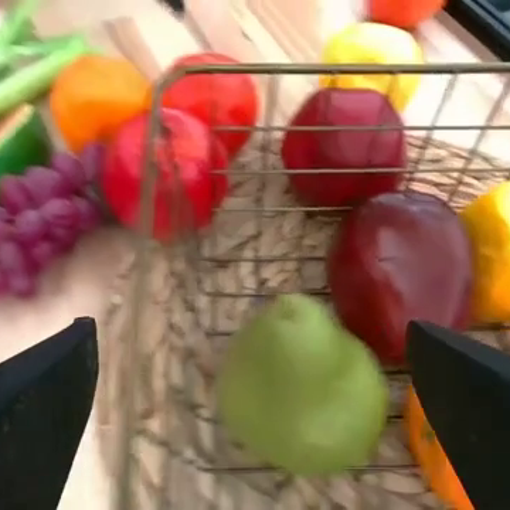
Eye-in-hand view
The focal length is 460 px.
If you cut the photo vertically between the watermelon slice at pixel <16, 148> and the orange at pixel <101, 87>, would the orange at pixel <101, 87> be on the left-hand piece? no
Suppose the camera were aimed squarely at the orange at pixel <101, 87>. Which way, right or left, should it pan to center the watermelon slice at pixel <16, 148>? left
